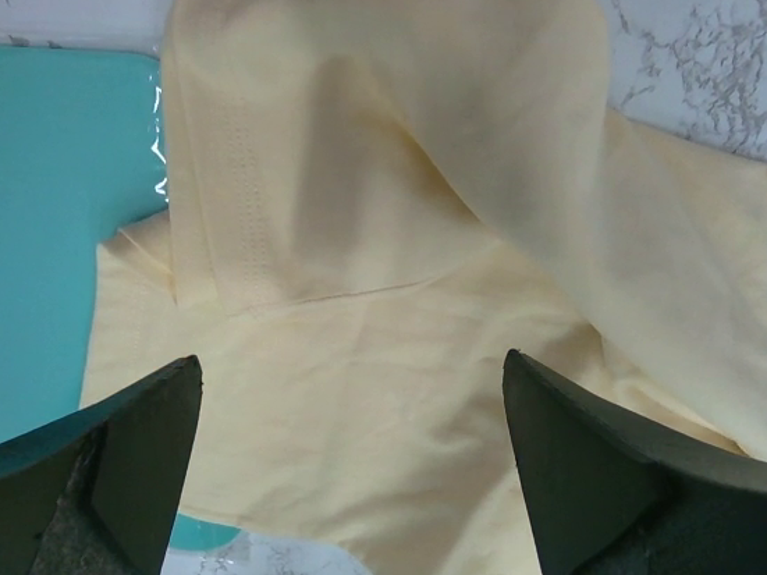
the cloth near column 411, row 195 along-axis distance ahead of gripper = 79 millimeters
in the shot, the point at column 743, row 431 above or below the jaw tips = Below
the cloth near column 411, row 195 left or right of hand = Right
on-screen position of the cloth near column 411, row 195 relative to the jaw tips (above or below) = Above
